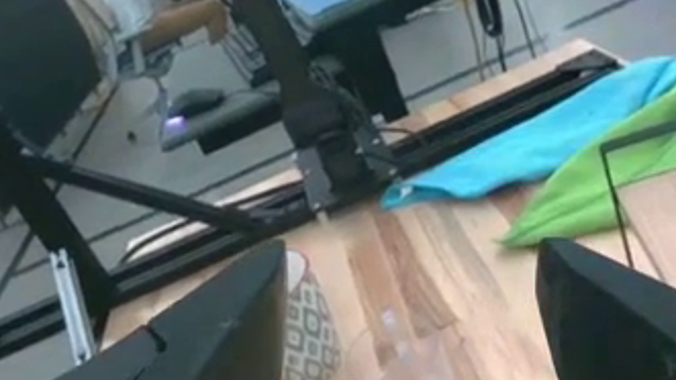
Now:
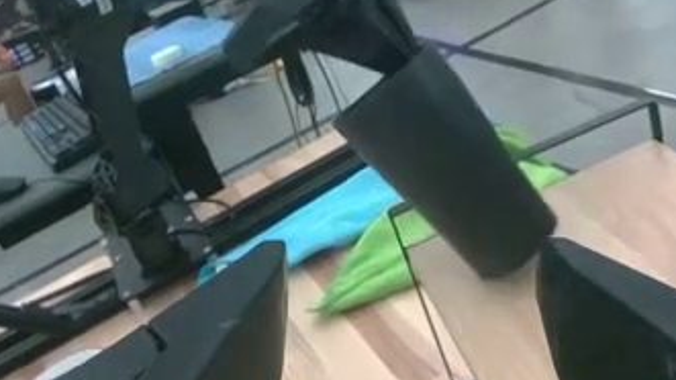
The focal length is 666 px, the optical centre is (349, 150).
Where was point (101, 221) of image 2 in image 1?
[291, 136]
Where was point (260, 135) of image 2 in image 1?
[447, 63]
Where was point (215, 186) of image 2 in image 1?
[400, 111]
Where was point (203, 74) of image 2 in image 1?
[391, 0]
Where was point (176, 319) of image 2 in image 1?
on the gripper
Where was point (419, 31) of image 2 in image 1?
out of view
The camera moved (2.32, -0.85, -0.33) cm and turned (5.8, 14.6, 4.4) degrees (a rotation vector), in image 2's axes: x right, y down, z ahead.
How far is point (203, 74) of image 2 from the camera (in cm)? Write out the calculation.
In image 1: (391, 0)
Lens distortion: small
With the camera's turn undone = (391, 0) rotated by (-5.8, -14.6, -4.4) degrees = (211, 71)
Shift in x = 211 - 203 = 8 px, too small to triangulate
Depth ≈ 118.0 cm
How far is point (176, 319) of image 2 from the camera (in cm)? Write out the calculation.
In image 1: it moves with the camera, so can't triangulate
Depth ≈ 7.6 cm
